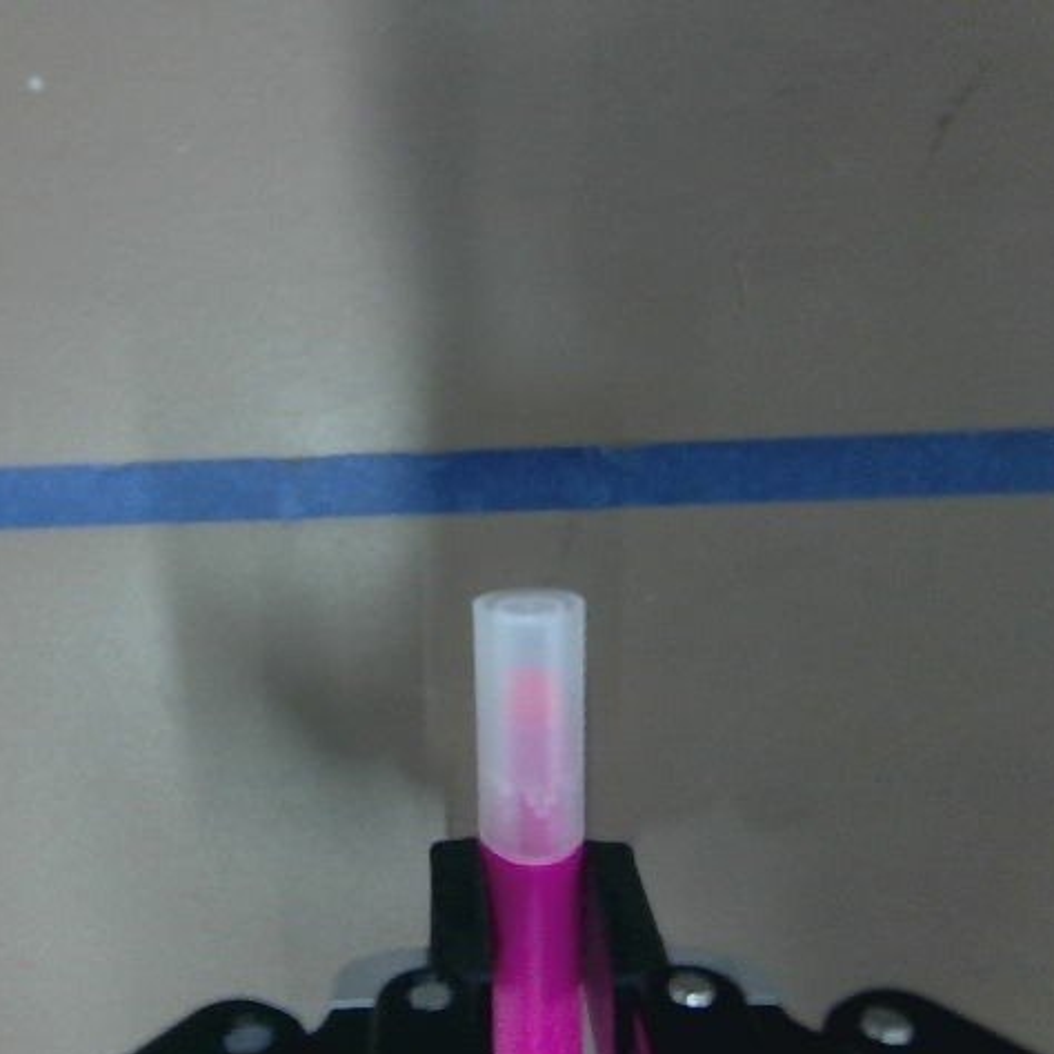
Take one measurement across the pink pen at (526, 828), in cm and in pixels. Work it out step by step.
Real size ≈ 1.4 cm
Edge pixels: (481, 828), (583, 828)
Apparent size = 583 - 481 = 102 px
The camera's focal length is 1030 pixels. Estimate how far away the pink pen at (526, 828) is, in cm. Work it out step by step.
Depth = focal length * real size / apparent size = 1030 * 1.4 / 102 = 14.1 cm
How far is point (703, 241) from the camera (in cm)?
15.4
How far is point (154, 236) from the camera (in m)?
0.155
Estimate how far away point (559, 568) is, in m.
0.164
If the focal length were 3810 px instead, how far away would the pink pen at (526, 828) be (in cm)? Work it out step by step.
Depth = focal length * real size / apparent size = 3810 * 1.4 / 102 = 52.3 cm
